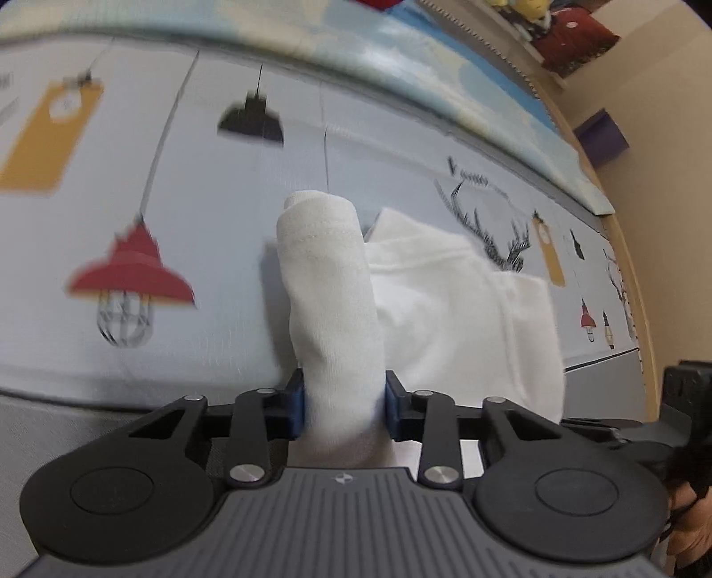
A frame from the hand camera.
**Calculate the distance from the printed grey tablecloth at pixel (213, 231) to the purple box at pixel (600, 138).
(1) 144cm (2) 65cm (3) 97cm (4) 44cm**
(1) 144cm

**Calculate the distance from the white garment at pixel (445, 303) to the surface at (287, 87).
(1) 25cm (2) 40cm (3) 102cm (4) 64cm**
(1) 25cm

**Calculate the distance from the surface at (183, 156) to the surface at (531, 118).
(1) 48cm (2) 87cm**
(2) 87cm

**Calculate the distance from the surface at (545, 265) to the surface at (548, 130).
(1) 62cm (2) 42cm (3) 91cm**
(1) 62cm

